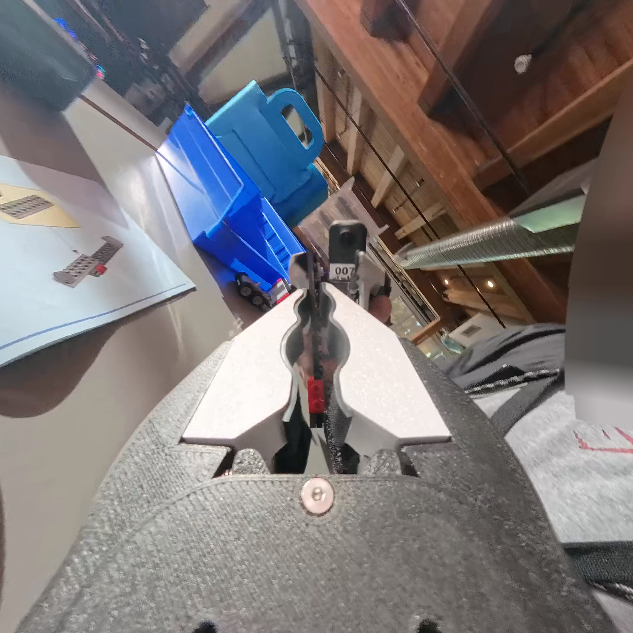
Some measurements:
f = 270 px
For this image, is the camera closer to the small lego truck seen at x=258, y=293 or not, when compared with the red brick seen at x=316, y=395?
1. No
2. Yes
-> 1. No
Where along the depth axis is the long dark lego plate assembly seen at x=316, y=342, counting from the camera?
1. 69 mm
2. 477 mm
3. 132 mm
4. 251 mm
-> 3. 132 mm
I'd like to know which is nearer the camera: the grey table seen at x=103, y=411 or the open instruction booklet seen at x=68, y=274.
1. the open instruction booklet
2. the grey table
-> 2. the grey table
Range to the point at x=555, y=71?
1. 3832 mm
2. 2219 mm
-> 2. 2219 mm
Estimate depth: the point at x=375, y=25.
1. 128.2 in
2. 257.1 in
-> 1. 128.2 in
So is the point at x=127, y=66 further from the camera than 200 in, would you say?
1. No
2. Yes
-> 1. No
